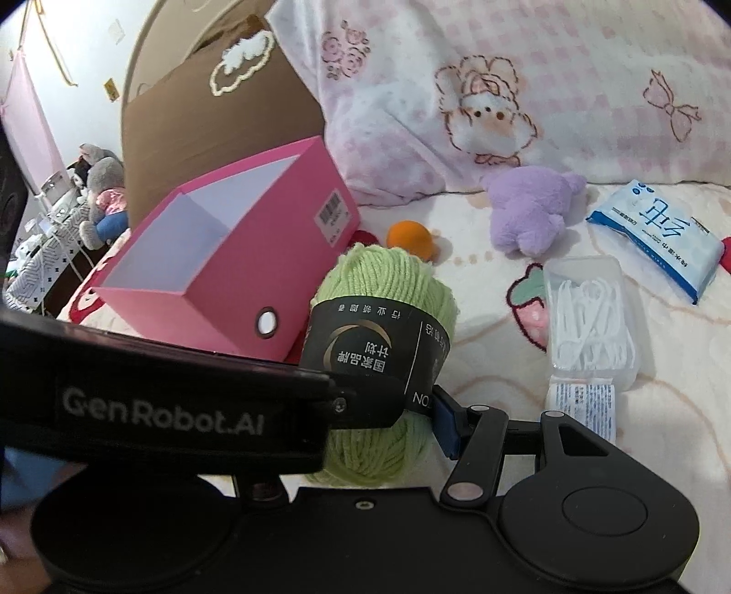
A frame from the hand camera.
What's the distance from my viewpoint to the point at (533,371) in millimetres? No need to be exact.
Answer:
197 mm
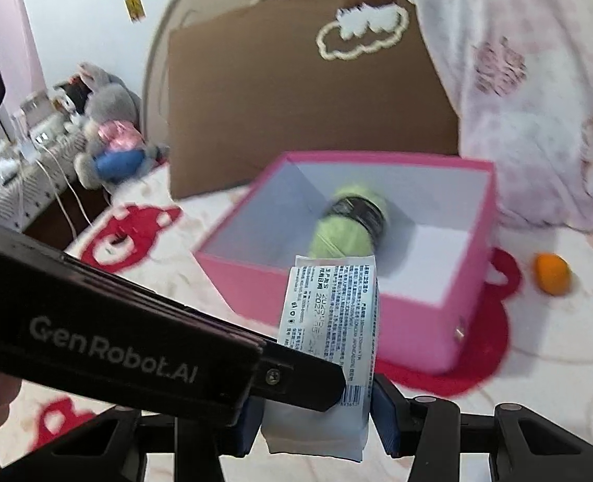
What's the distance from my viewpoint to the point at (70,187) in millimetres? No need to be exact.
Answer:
1171 mm
